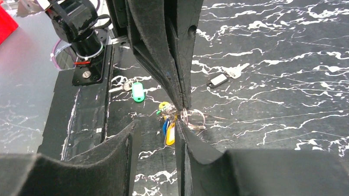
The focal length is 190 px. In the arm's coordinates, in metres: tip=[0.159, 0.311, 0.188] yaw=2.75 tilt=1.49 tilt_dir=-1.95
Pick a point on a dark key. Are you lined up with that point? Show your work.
Dark key: pixel (218, 79)
Where the gripper would land, going straight down: (174, 177)
Gap right in the image ≈ 0.097 m
Gap up in the image ≈ 0.179 m
Image right, in the arm's axes = (cos(yaw), sin(yaw)) = (cos(2.75), sin(2.75)) = (-0.924, 0.382)
Image up, in the arm's axes = (-sin(yaw), cos(yaw)) = (-0.382, -0.924)
Move = gap right × image right + gap up × image up = 0.097 × (-0.924, 0.382) + 0.179 × (-0.382, -0.924) = (-0.158, -0.128) m
Goal = tip + move = (0.159, 0.311) + (-0.158, -0.128) = (0.001, 0.183) m
Distance to move = √((-0.158)² + (-0.128)²) = 0.203 m
Lined up (within 0.02 m)? 0.203 ≥ 0.02, so no
